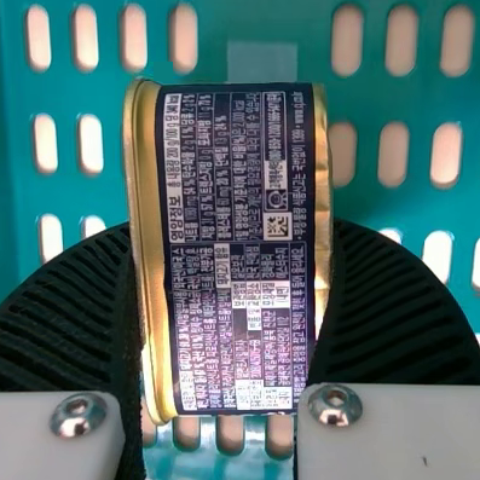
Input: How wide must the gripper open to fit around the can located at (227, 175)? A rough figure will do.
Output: My estimate is 5 centimeters.
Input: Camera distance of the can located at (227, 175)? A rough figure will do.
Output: The depth is 11 centimeters.
